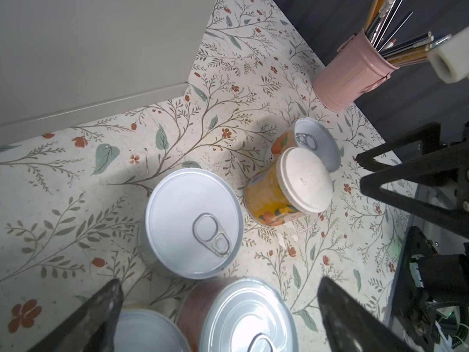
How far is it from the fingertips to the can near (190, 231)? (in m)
around 0.052 metres
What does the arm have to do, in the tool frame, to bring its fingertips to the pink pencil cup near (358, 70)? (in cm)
25.8 centimetres right, 8.7 centimetres up and 33.6 centimetres forward
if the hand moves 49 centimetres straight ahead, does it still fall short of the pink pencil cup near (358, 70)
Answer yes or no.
no
